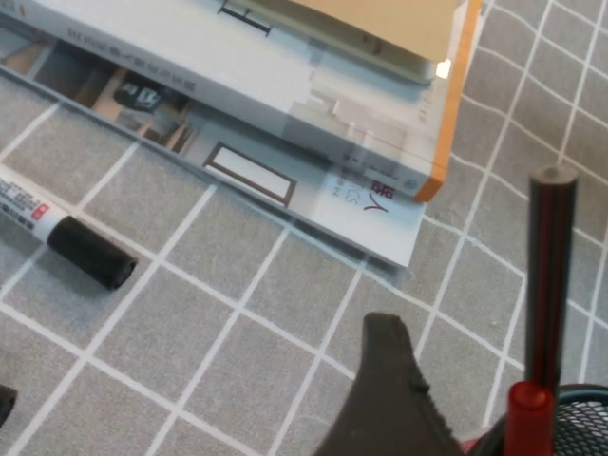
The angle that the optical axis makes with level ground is 56 deg.
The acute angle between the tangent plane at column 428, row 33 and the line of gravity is 87 deg.
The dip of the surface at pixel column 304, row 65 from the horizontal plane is 1 deg.
